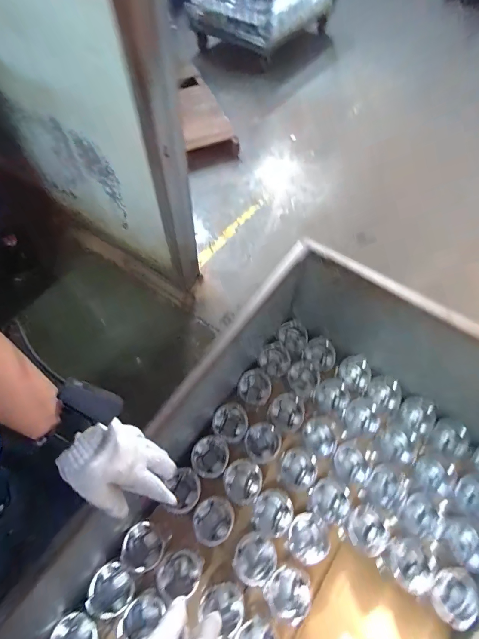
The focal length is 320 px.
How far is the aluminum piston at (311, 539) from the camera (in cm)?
74.8
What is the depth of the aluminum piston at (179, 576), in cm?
69.9
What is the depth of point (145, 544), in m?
0.68
